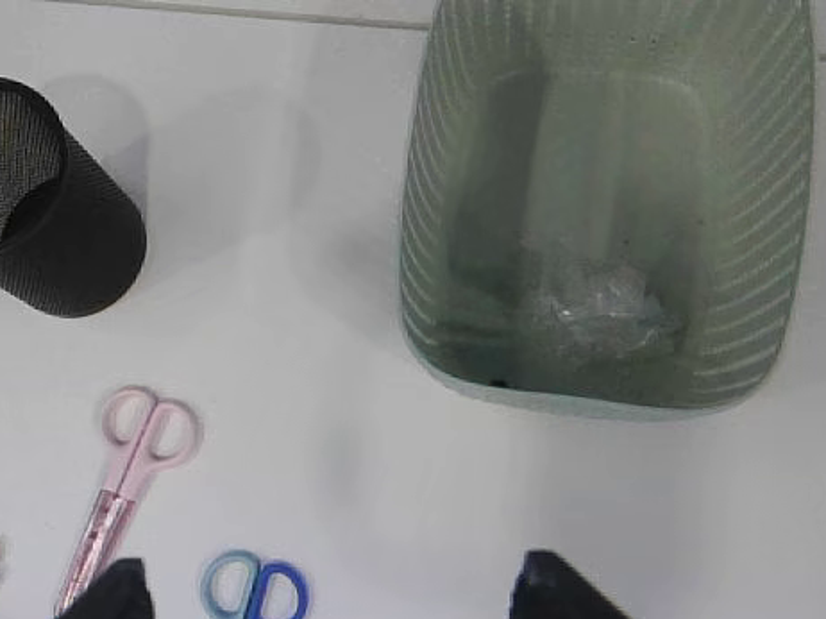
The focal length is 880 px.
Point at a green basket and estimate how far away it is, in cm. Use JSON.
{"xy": [606, 147], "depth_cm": 44.7}
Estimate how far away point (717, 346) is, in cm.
39.4
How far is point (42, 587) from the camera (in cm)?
45.0
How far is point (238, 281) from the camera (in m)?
0.466
